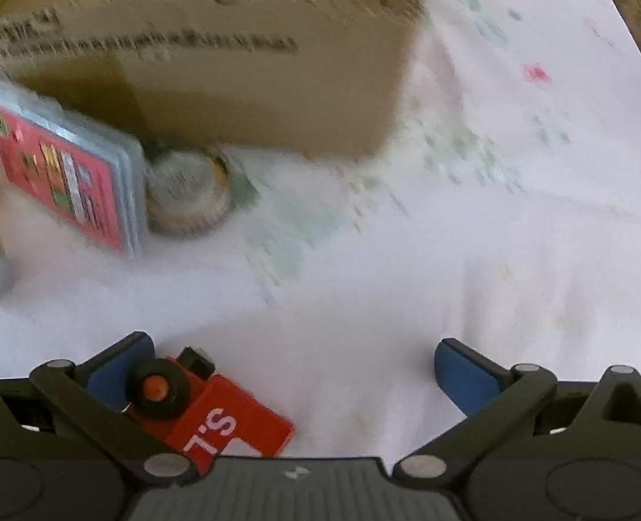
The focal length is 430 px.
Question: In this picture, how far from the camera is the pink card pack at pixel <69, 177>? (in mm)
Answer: 132mm

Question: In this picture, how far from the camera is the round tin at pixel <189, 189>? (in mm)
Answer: 161mm

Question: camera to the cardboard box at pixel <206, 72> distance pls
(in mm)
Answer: 130mm

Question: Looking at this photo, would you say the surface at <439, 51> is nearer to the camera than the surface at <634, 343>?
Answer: nope

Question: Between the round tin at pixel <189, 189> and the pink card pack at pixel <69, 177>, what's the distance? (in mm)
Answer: 47mm

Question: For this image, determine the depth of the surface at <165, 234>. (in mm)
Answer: 163mm

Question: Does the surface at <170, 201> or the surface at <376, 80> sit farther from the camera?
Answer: the surface at <170, 201>

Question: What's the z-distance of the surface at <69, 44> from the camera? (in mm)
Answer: 115mm

